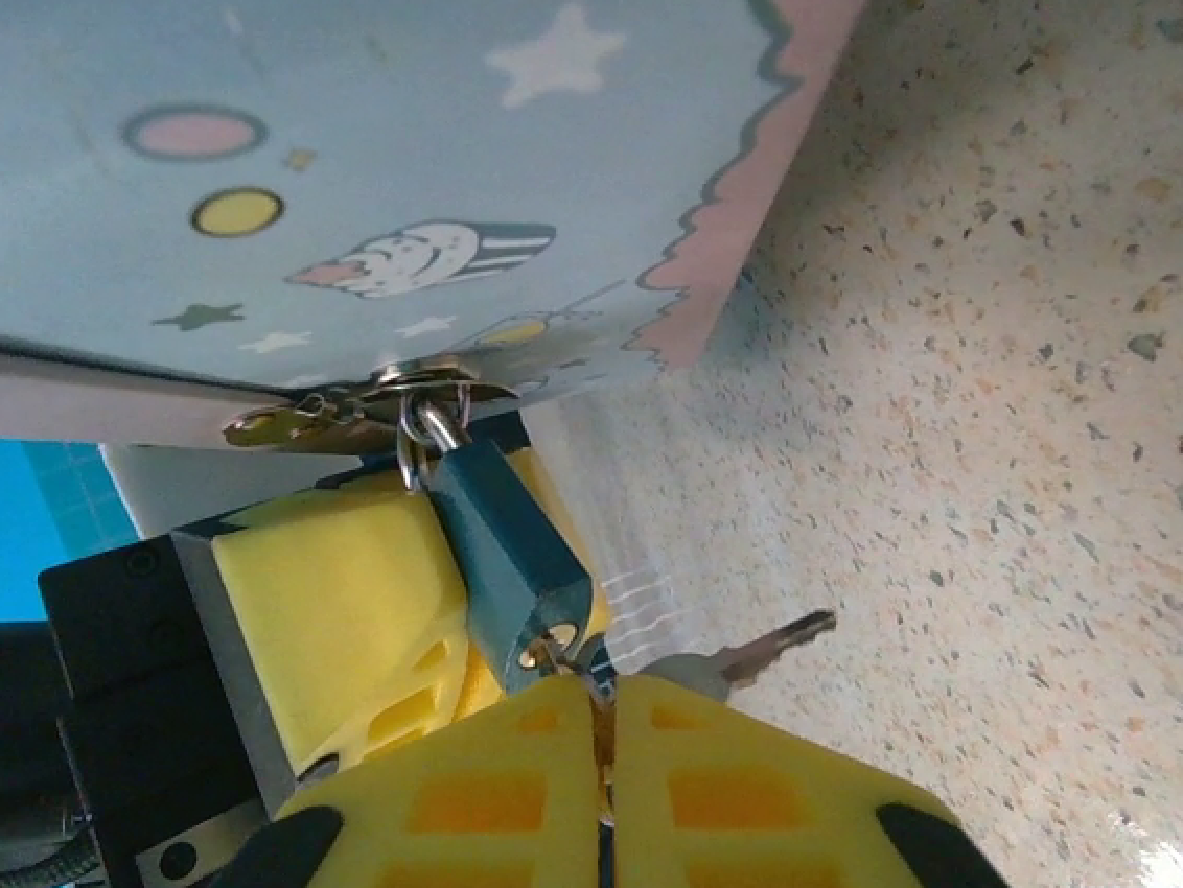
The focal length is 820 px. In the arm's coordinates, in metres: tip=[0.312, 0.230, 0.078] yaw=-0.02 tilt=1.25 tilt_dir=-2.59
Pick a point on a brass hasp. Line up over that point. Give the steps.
Brass hasp: at (341, 416)
Where the gripper would land: (1096, 510)
Offset right in the image ≈ -0.047 m
Offset up in the image ≈ 0.006 m
Image right, in the arm's axes = (cos(yaw), sin(yaw)) = (cos(-0.02), sin(-0.02)) = (1.000, -0.020)
Image up, in the arm's axes = (-sin(yaw), cos(yaw)) = (0.020, 1.000)
Move = offset right × image right + offset up × image up = -0.047 × (1.000, -0.020) + 0.006 × (0.020, 1.000) = (-0.047, 0.007) m
New position = tip + move = (0.312, 0.230) + (-0.047, 0.007) = (0.265, 0.237) m
Distance to move = √((-0.047)² + 0.007²) = 0.048 m
Lined up to begin with (within 0.02 m)? 0.048 ≥ 0.02, so no
